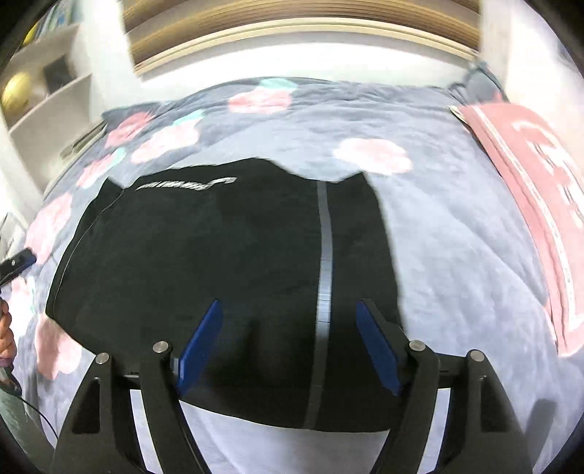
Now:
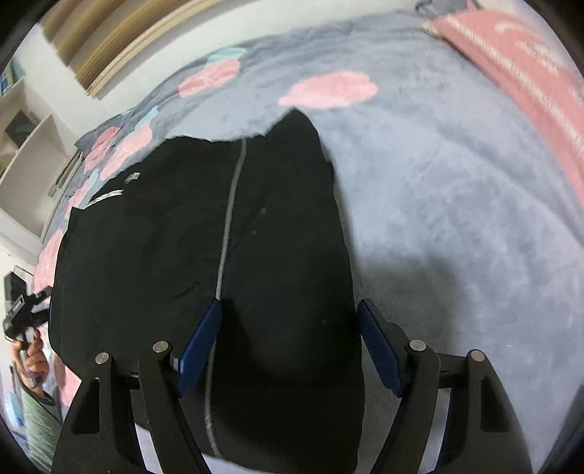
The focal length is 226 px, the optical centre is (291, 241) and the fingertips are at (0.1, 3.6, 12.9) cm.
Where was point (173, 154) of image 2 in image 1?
[267, 174]
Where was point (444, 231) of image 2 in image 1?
[445, 279]
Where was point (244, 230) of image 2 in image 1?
[341, 253]
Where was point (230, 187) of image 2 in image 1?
[320, 219]
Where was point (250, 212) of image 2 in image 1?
[343, 243]
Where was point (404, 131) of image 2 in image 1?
[427, 206]
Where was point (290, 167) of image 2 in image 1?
[367, 219]
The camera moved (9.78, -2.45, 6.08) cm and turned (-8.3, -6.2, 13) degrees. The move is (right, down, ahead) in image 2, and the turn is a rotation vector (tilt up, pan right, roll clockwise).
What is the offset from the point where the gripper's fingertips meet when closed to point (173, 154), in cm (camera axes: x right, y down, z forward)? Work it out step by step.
Same point in image 1: (267, 174)
Lens distortion: too large to triangulate
Depth by eye ≈ 18.4 cm
Right of the camera ≈ -11.4 cm
Down from the camera ≈ -8.4 cm
From the fingertips = (right, down, depth) - fingertips = (-11.4, -8.4, 18.4) - (0.1, 3.6, 12.9) = (-11.5, -12.0, 5.5) cm
Would closing now pinch that exact spot? no
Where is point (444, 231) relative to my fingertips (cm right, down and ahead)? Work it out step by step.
Same point in image 1: (445, 279)
Lens distortion: too large to triangulate
Depth by eye ≈ 15.6 cm
Right of the camera ≈ 12.7 cm
Down from the camera ≈ -0.8 cm
From the fingertips = (right, down, depth) - fingertips = (12.7, -0.8, 15.6) - (0.1, 3.6, 12.9) = (12.6, -4.4, 2.7) cm
Would closing now pinch that exact spot? no
